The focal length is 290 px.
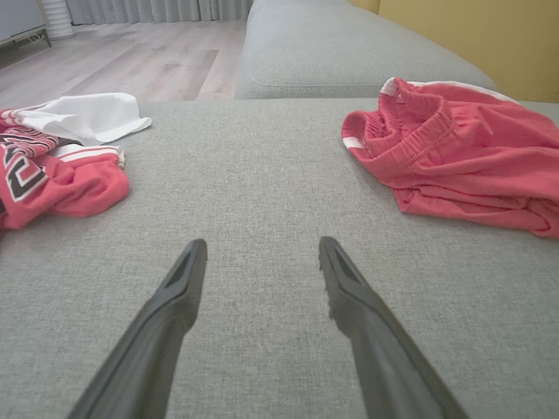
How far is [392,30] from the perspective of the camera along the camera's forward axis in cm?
87.3

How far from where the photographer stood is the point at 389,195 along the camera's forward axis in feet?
0.748

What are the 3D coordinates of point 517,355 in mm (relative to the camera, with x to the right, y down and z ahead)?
(124, 76, 147)

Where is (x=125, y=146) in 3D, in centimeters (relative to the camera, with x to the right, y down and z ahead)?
(-16.3, -6.7, 29.3)

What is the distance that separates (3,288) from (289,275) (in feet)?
0.610

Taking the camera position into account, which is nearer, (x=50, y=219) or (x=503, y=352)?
(x=503, y=352)

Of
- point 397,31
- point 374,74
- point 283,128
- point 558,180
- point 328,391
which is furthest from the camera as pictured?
point 397,31

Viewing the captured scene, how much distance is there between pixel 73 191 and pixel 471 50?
942 millimetres

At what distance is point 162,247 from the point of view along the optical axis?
0.619ft

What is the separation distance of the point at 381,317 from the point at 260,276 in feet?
0.365

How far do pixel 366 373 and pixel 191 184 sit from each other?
203mm

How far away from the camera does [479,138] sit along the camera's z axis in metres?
0.215

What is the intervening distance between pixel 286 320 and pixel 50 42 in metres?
3.423

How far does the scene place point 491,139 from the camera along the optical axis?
0.725ft

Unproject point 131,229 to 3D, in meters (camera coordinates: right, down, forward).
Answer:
(-0.108, 0.015, 0.200)

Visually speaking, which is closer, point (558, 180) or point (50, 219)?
point (558, 180)

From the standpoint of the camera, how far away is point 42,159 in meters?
0.232

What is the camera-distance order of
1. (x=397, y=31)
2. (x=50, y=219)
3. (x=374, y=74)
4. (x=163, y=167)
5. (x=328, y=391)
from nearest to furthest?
(x=328, y=391)
(x=50, y=219)
(x=163, y=167)
(x=374, y=74)
(x=397, y=31)

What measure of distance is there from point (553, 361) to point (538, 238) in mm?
88

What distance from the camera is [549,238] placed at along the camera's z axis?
199 mm

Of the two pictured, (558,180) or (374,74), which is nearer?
(558,180)

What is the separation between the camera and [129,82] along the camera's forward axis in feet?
5.213

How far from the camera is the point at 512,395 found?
0.135 meters
